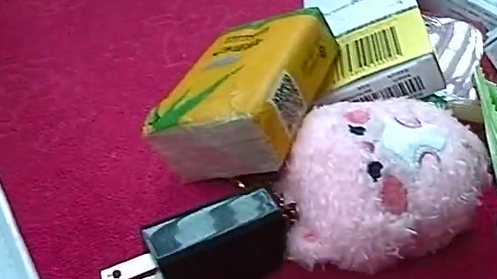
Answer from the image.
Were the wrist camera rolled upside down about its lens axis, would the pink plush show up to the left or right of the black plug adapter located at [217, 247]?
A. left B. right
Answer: A. left
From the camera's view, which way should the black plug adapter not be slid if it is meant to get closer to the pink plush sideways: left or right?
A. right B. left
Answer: B. left
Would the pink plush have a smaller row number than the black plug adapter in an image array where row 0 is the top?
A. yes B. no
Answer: A. yes
